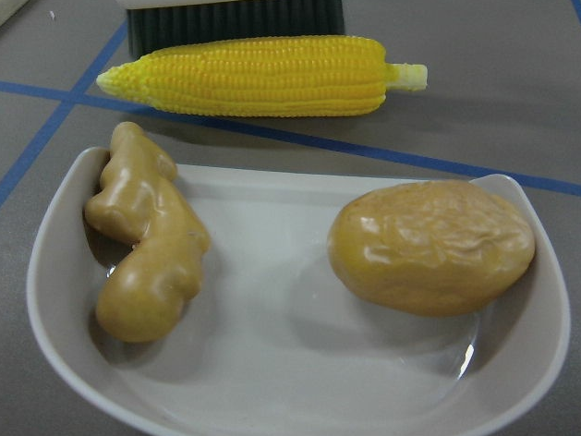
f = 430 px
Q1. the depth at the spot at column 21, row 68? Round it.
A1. 31 centimetres.

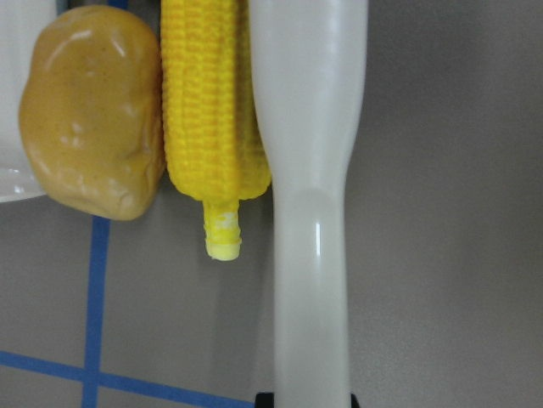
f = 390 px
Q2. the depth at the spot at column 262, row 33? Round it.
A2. 12 centimetres.

